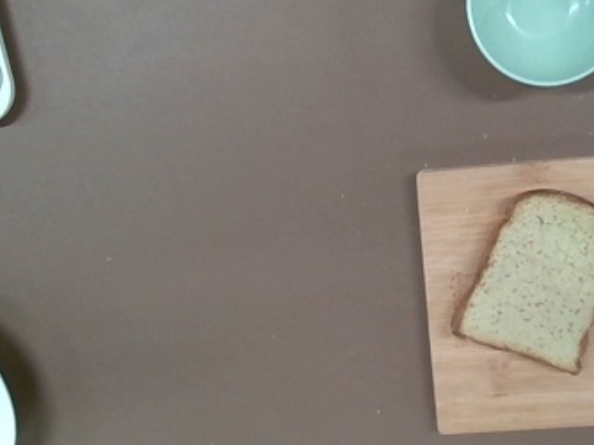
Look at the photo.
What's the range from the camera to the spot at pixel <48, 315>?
0.663 m
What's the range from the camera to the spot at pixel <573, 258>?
0.543 m
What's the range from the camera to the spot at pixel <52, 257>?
0.649 m
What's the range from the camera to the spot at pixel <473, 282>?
0.566 m
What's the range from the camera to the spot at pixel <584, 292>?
0.547 m
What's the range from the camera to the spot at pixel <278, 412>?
0.639 m
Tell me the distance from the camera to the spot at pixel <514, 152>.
0.549 m
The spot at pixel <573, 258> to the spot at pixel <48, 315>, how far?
0.468 m
